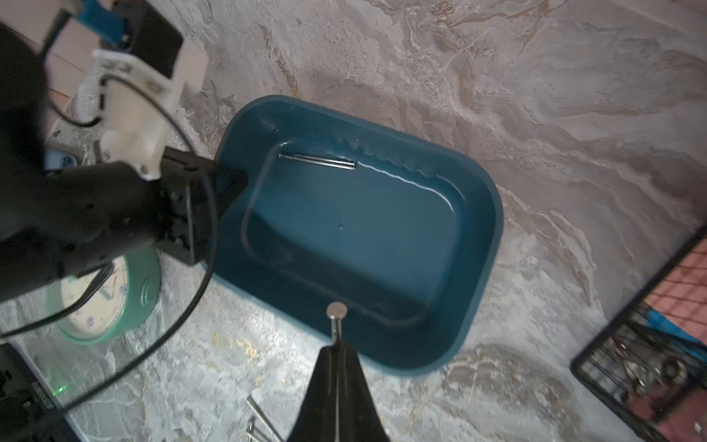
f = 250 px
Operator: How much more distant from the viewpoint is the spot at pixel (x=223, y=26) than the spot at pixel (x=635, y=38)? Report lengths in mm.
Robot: about 96 mm
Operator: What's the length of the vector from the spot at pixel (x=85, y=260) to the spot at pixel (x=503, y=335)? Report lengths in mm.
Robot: about 307 mm
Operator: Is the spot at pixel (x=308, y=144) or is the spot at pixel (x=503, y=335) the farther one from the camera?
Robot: the spot at pixel (x=308, y=144)
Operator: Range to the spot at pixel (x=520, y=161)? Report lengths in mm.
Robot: about 237 mm
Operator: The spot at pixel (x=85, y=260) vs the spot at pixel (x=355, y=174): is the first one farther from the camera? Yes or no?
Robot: no
